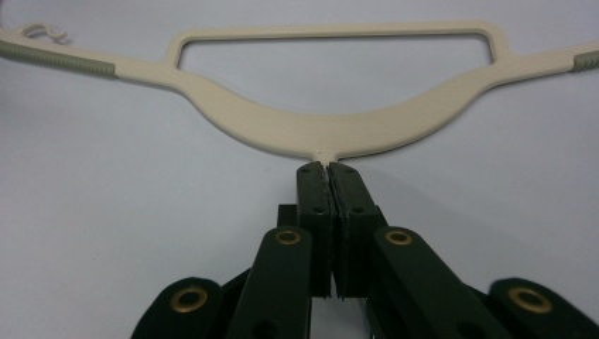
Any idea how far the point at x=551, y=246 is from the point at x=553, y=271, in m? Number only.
0.008

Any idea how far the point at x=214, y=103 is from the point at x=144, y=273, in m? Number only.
0.071

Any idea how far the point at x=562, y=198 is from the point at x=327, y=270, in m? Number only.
0.090

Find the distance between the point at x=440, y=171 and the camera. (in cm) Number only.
11.2

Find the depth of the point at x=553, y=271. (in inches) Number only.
3.7

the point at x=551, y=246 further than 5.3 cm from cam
yep

